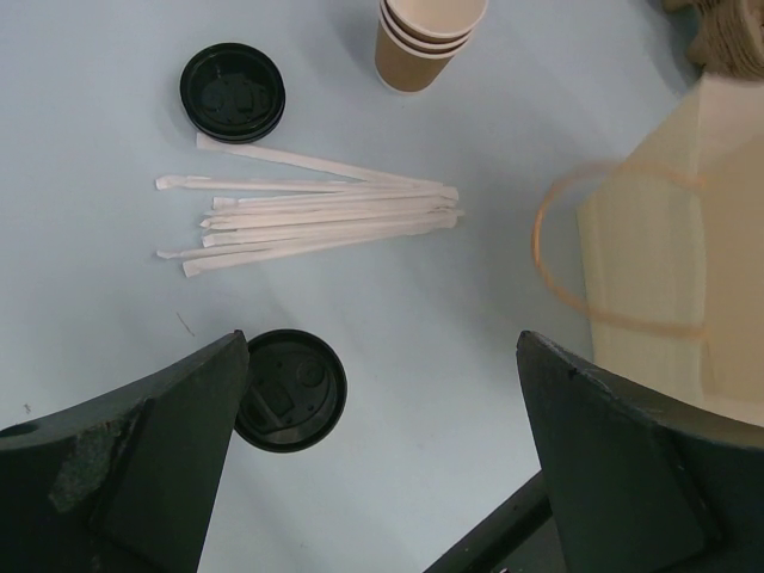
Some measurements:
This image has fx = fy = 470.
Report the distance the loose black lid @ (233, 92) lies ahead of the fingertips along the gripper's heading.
0.339 metres
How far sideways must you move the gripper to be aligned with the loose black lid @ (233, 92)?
left 0.140 metres
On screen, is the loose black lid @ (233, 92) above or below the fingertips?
above
